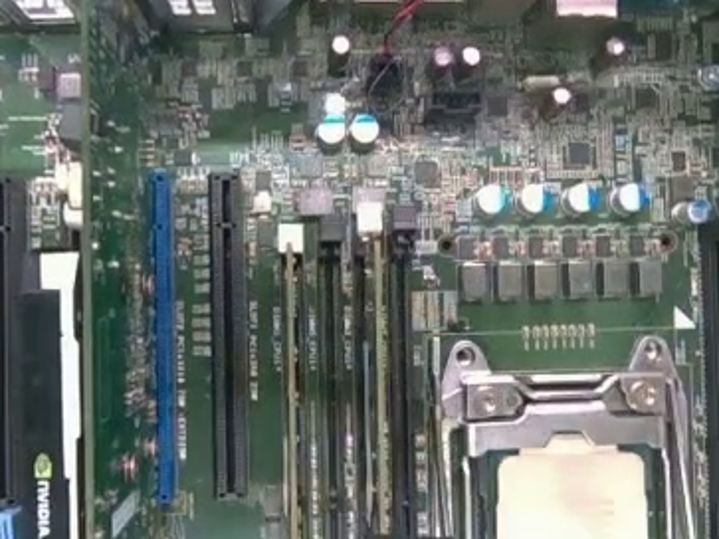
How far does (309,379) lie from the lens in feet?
0.734

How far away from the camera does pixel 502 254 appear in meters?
0.229

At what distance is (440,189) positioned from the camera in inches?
9.02

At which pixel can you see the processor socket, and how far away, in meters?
[577,522], 0.221 meters

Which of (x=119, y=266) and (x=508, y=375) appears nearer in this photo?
(x=119, y=266)

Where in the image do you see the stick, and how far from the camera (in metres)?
(375,399), 0.224 metres

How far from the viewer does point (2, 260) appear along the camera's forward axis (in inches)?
8.56

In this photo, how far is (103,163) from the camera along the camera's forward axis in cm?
16.1

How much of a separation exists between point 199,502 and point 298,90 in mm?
121

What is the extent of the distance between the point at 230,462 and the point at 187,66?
0.114 metres

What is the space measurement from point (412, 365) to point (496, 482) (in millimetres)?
40

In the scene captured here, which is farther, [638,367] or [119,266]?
[638,367]

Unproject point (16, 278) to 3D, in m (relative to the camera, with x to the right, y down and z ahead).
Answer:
(-0.095, 0.002, 0.217)

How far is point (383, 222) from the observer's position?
224 mm

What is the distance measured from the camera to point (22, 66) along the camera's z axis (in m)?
0.223

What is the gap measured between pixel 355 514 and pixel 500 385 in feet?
0.180

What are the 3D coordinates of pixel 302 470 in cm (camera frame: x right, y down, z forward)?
(-1.6, 5.7, 22.2)

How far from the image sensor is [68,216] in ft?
0.549

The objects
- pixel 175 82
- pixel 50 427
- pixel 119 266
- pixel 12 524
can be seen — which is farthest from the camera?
pixel 175 82
